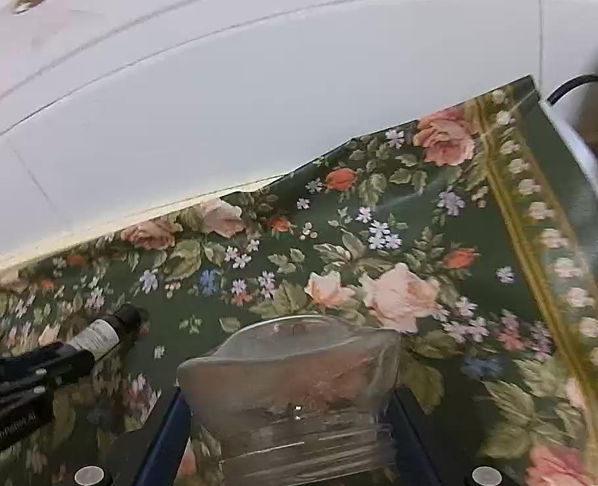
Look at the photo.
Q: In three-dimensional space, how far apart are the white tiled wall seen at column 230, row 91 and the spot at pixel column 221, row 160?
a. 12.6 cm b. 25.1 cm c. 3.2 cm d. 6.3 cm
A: d
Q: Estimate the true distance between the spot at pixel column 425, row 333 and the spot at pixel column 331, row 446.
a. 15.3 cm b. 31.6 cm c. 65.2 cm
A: a
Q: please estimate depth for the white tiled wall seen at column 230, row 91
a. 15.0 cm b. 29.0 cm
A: b
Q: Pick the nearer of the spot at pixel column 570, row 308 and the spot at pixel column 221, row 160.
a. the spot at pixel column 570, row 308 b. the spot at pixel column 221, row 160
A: a
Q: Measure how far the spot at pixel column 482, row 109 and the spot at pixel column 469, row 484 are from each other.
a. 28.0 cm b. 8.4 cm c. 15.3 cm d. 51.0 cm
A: a
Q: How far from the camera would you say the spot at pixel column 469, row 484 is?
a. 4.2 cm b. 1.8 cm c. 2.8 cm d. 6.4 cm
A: d
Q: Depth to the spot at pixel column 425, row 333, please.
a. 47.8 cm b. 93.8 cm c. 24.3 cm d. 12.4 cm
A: c
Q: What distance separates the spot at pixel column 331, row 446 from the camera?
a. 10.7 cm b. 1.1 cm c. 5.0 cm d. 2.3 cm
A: a
